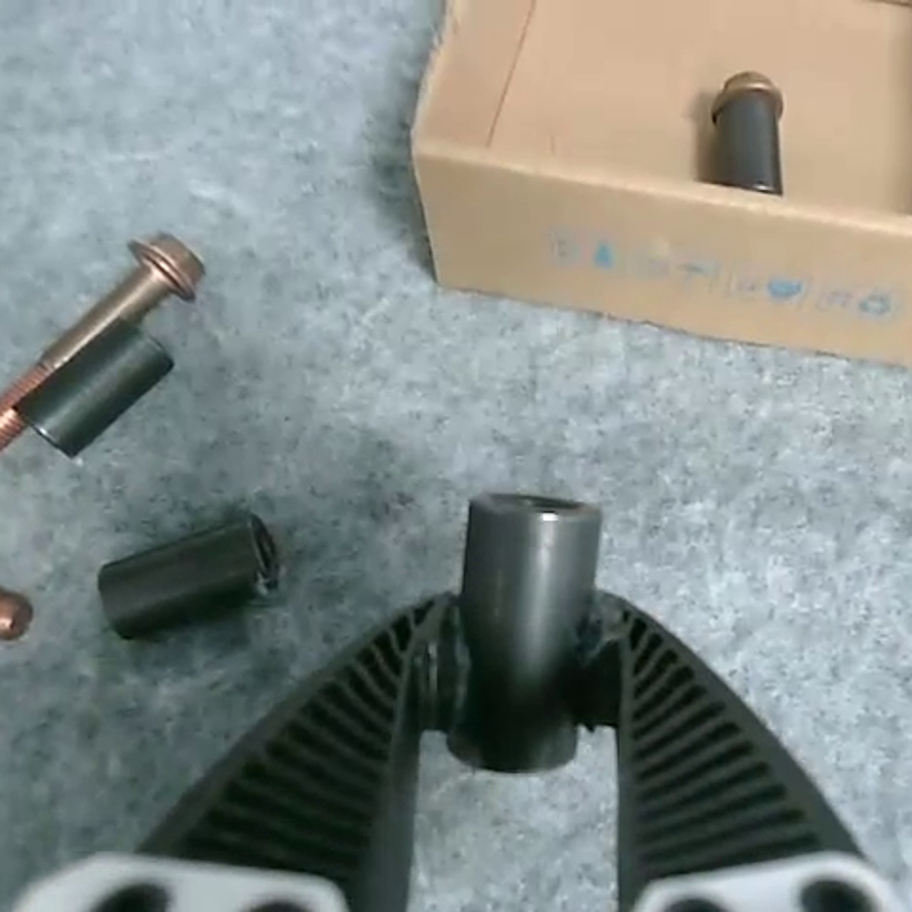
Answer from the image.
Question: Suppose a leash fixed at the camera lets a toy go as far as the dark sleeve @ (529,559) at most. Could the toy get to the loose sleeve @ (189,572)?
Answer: no

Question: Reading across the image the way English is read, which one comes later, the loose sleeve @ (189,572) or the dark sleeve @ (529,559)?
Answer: the dark sleeve

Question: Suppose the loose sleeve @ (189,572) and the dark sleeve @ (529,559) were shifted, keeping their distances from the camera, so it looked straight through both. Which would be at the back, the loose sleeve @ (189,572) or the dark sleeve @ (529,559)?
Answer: the loose sleeve

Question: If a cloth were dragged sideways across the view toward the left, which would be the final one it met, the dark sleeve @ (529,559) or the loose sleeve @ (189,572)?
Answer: the loose sleeve

